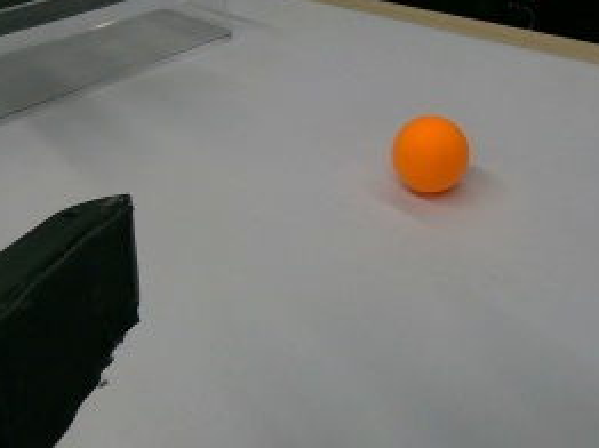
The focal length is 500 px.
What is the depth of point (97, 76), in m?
0.419
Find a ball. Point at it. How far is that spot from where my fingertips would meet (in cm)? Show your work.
Where the fingertips would meet: at (367, 202), depth: about 11.2 cm
Ball: at (430, 154), depth: about 24.8 cm
Forward = object depth - fingertip depth = 24.8 - 11.2 = 13.6 cm
Right of the fingertips: about 4.2 cm
Down from the fingertips: about -1.6 cm
Distance = sqrt(forward^2 + right^2 + down^2) = sqrt(13.6^2 + 4.2^2 + (-1.6)^2) = 14.3 cm
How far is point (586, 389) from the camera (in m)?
0.175
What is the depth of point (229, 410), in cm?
17.9
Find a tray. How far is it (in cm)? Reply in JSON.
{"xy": [51, 26], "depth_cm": 37.1}
